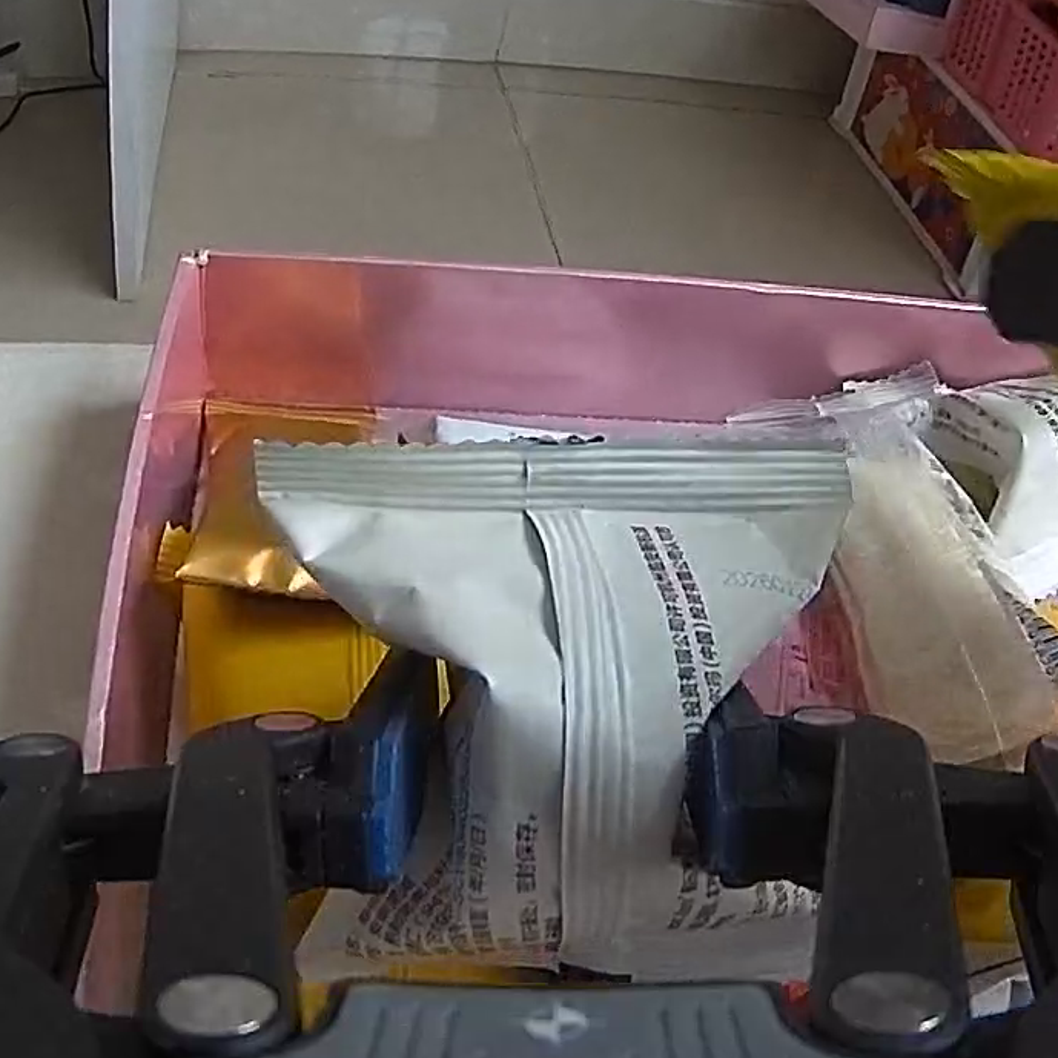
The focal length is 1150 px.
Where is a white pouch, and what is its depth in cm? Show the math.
Pixel: (599, 591)
Endpoints: (553, 447), (553, 963)
Apparent size = 963 - 447 = 516 px
Real size ≈ 6.1 cm
Distance from the camera = focal length × real size / apparent size = 1150 × 6.1 / 516 = 13.6 cm
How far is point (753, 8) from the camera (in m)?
1.162
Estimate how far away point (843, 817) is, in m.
0.084
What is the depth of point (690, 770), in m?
0.117
